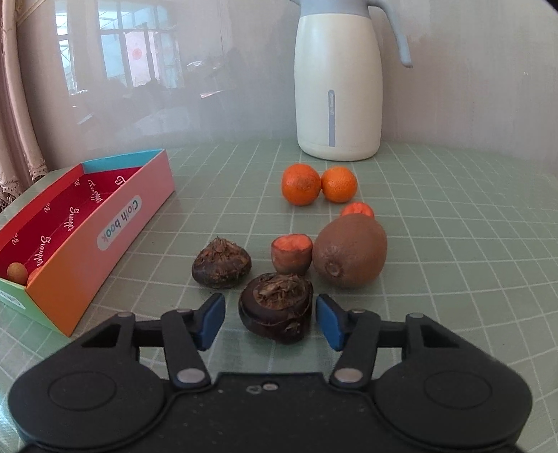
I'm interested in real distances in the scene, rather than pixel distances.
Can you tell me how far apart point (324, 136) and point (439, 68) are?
0.274m

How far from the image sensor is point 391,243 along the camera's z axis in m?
0.216

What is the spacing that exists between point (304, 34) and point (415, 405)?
378 mm

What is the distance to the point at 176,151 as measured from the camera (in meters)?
0.454

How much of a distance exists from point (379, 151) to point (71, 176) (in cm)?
46.8

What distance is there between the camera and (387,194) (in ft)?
0.918

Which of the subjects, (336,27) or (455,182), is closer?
(336,27)

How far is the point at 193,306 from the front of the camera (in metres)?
0.176

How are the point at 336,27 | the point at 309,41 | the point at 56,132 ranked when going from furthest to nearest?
the point at 56,132 → the point at 309,41 → the point at 336,27

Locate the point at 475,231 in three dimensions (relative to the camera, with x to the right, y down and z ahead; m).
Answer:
(0.199, 0.003, 0.218)

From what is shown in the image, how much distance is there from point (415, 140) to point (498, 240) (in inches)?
11.32

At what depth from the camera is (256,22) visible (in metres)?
0.356

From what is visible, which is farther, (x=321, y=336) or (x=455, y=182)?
(x=455, y=182)

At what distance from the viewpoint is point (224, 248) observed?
7.24 inches

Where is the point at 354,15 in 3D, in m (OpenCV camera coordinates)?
(0.097, -0.266, 0.249)

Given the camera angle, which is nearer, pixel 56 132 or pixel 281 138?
pixel 281 138

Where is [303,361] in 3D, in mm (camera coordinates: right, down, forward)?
(14, 77, 138)

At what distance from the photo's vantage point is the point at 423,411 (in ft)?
0.129

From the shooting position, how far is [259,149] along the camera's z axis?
42.1cm

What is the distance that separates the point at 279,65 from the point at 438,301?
1.378 feet

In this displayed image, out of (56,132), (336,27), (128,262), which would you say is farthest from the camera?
(56,132)

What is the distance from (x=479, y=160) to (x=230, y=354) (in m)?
0.471

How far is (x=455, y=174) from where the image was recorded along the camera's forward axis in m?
0.315
